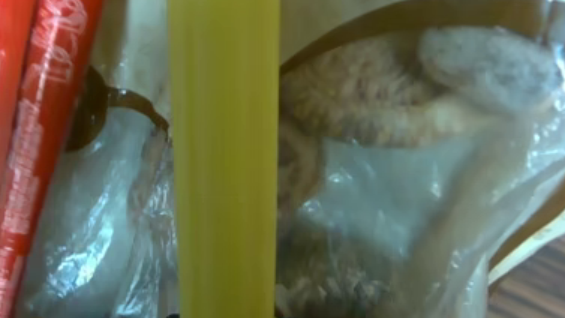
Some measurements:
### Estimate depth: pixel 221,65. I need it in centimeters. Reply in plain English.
Pixel 221,65 appears at a camera distance of 5.9 centimeters.

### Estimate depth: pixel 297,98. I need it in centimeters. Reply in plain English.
Pixel 297,98 appears at a camera distance of 9.9 centimeters.

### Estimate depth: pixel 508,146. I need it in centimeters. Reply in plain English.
Pixel 508,146 appears at a camera distance of 9.8 centimeters.

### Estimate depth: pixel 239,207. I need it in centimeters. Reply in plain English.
Pixel 239,207 appears at a camera distance of 6.4 centimeters.

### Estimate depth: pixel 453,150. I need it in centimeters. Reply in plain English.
Pixel 453,150 appears at a camera distance of 9.8 centimeters.

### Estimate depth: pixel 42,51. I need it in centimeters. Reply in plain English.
Pixel 42,51 appears at a camera distance of 8.4 centimeters.

